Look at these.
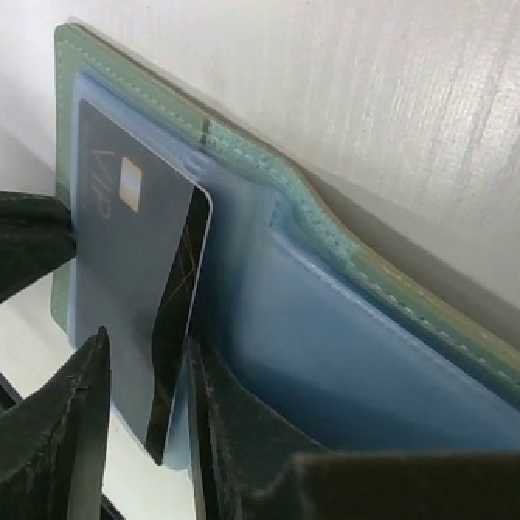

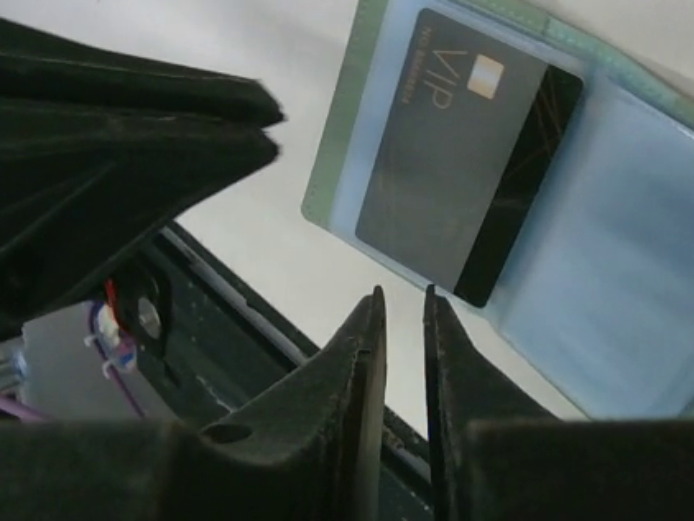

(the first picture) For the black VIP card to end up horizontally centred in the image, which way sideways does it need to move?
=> right
